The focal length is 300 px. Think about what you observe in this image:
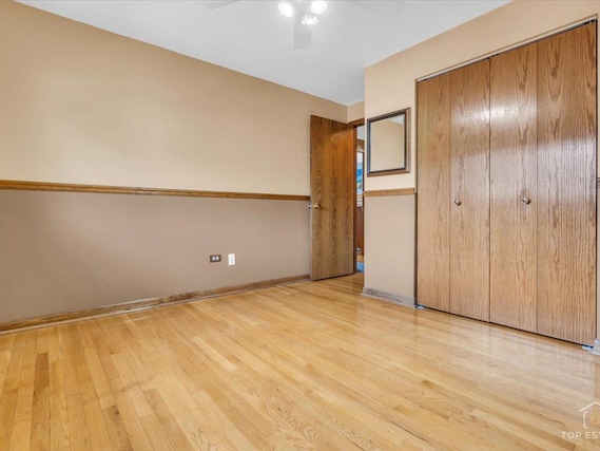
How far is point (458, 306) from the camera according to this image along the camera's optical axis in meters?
2.45

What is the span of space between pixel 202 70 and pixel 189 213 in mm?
1431

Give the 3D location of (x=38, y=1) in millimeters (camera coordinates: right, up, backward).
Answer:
(-1856, 1588, -2164)

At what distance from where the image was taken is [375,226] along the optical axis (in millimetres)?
3080

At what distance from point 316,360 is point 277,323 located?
0.66 meters

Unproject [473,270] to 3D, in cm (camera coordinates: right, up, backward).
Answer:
(137, -36, -236)

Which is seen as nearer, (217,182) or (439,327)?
(439,327)

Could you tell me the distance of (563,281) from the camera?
1909 mm

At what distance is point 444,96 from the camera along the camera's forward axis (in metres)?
2.54

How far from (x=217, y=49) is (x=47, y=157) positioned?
1.67m

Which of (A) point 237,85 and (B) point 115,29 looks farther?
(A) point 237,85

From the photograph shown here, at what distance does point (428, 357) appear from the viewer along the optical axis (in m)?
1.73

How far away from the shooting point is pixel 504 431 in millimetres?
1127

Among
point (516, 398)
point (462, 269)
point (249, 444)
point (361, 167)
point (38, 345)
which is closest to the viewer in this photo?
point (249, 444)

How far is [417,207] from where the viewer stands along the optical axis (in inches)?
108

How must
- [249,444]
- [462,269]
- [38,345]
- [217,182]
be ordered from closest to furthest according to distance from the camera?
[249,444] → [38,345] → [462,269] → [217,182]

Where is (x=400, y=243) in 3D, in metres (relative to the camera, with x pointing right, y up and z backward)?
(0.96, -0.17, -2.87)

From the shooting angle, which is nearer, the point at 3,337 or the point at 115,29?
the point at 3,337

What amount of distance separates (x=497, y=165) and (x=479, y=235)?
54cm

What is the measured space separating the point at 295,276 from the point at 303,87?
7.51 feet

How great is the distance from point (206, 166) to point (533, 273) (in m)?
2.88

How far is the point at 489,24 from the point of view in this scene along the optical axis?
88.1 inches

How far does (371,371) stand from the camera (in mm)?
1579
